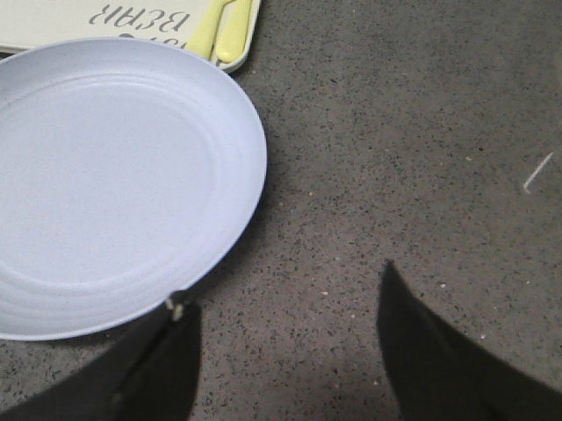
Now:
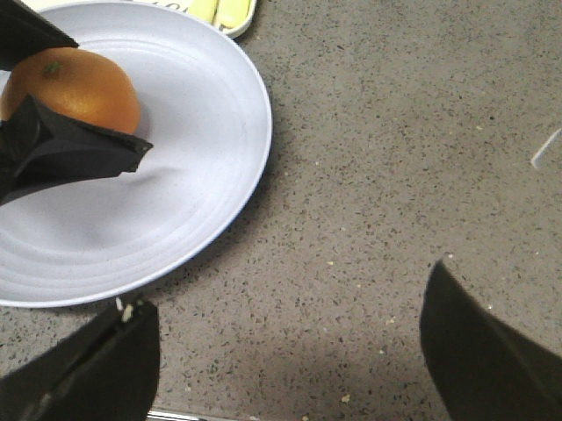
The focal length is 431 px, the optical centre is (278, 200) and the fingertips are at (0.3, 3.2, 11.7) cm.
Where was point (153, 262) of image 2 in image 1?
[149, 293]
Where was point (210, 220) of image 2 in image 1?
[206, 251]
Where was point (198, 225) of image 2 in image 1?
[194, 256]
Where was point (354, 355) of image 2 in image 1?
[348, 387]
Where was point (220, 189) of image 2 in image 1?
[217, 219]
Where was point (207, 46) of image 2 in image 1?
[204, 80]
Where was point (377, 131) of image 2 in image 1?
[369, 161]
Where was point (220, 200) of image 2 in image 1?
[217, 231]
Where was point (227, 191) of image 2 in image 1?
[223, 222]
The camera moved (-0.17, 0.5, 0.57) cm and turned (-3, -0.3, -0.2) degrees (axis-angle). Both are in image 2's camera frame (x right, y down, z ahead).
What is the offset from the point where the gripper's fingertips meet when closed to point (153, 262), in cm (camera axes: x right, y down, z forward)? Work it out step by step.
Match in image 1: (149, 293)
Lens distortion: small
Corrected for the turn = (149, 293) rotated by (3, 0.3, 0.2) degrees = (152, 269)
Parallax in y = 269 - 262 = 7 px, too small to triangulate
Depth by eye ≈ 23.8 cm
Right of the camera = (x - centre x) * depth / focal length = (153 - 278) * 23.8 / 431 = -6.9 cm
Down from the camera = (y - centre y) * depth / focal length = (262 - 200) * 23.8 / 431 = 3.4 cm
From the fingertips = (right, down, depth) - fingertips = (-6.9, 3.4, 23.8) - (0.3, 3.2, 11.7) = (-7.2, 0.2, 12.1) cm
Between the fingers? no
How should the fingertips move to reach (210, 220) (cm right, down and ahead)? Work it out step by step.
Match in image 1: (206, 251)
Lens distortion: small
Corrected for the turn = (206, 251) rotated by (3, 0.3, 0.2) degrees = (209, 228)
Parallax in y = 228 - 220 = 8 px, too small to triangulate
Depth by eye ≈ 24.9 cm
Right of the camera = (x - centre x) * depth / focal length = (210 - 278) * 24.9 / 431 = -3.9 cm
Down from the camera = (y - centre y) * depth / focal length = (220 - 200) * 24.9 / 431 = 1.2 cm
From the fingertips = (right, down, depth) - fingertips = (-3.9, 1.2, 24.9) - (0.3, 3.2, 11.7) = (-4.2, -2.0, 13.2) cm
Between the fingers? no
